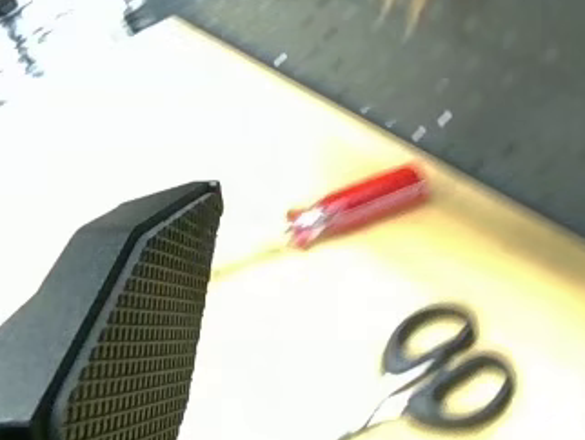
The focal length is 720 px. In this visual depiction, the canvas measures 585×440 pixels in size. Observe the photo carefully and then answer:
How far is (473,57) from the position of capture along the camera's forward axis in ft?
1.138

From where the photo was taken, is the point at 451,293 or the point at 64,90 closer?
the point at 451,293

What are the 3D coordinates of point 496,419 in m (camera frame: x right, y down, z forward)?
(0.091, 0.088, 0.319)

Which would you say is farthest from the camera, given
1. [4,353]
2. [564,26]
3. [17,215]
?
[17,215]

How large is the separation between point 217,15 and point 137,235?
514 mm

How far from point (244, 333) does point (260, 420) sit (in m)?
0.051

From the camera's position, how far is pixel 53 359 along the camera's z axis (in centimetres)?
6.7

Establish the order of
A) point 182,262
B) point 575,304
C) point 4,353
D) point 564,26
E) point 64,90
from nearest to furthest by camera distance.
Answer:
point 4,353 → point 182,262 → point 564,26 → point 575,304 → point 64,90

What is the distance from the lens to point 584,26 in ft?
0.900

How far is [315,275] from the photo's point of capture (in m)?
0.399

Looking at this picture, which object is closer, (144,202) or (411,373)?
(144,202)

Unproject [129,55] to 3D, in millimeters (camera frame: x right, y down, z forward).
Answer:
(-133, -137, 602)

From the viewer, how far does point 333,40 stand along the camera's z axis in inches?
17.71

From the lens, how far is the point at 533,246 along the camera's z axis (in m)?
0.373

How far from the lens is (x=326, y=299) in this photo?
38.6cm

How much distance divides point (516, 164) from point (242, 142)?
0.634ft

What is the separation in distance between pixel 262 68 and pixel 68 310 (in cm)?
49.1

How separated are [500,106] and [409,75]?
0.067m

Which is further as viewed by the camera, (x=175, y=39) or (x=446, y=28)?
(x=175, y=39)

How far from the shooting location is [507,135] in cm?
36.5

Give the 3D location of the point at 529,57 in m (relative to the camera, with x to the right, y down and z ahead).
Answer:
(0.109, -0.074, 0.314)

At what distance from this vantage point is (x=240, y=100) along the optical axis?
1.722 feet

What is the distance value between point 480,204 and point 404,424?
13.5cm
